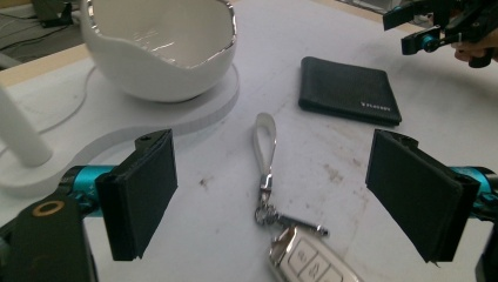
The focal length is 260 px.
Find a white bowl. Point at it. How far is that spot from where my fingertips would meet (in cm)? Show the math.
Where the fingertips would meet: at (270, 157), depth ≈ 11.4 cm
White bowl: at (160, 42), depth ≈ 29.1 cm
Ahead = object depth - fingertip depth = 29.1 - 11.4 = 17.7 cm
Right of the fingertips ≈ -11.1 cm
Down from the fingertips ≈ -12.0 cm
Straight-line distance = sqrt(ahead^2 + right^2 + down^2) = sqrt(17.7^2 + (-11.1)^2 + (-12.0)^2) = 24.1 cm
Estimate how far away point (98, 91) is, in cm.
26.2
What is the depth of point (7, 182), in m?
0.18
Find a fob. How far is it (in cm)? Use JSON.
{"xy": [304, 261], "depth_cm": 16.1}
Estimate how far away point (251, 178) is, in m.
0.22
